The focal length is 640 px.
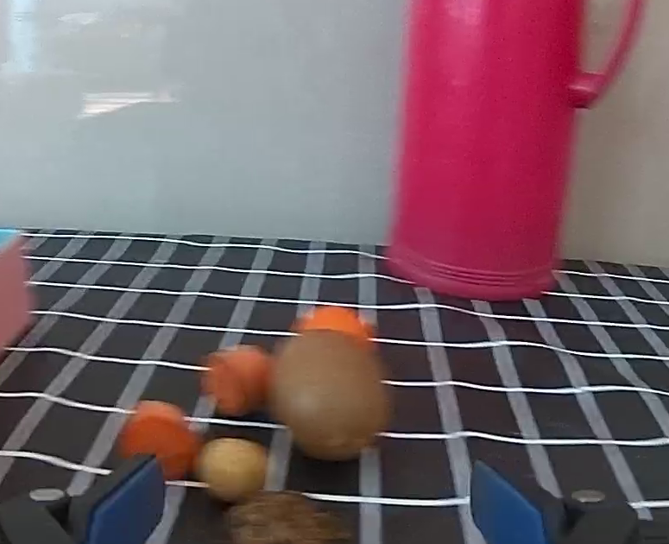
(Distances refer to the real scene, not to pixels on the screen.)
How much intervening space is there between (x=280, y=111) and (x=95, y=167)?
0.568 ft

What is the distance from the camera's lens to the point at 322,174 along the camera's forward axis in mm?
539

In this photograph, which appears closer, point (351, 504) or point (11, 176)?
point (351, 504)

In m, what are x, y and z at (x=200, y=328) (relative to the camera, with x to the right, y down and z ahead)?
(-0.078, 0.033, 0.370)

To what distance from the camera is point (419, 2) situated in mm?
413

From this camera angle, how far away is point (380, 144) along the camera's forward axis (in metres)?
0.529

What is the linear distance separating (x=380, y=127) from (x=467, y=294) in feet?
0.563

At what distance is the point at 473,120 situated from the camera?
0.408 metres

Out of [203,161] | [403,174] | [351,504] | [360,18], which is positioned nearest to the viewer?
[351,504]

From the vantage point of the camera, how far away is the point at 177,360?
13.11 inches

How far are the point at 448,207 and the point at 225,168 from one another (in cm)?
20.7

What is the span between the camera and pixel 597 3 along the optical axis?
0.475 metres

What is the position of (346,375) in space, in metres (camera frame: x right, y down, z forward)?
(0.005, 0.041, 0.255)

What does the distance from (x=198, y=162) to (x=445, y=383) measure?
0.314 meters

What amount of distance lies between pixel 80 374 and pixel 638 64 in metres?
0.489

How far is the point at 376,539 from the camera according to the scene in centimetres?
21.9

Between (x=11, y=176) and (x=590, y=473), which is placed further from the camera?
(x=11, y=176)

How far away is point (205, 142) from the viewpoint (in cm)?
53.4

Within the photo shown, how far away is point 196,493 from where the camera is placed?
235 mm

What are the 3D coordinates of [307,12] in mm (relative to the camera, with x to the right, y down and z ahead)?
(-21, -212, 495)

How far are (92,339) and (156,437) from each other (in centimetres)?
13.5

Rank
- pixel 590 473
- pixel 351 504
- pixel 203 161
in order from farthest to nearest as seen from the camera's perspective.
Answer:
pixel 203 161 → pixel 590 473 → pixel 351 504

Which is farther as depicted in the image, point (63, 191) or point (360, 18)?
point (63, 191)
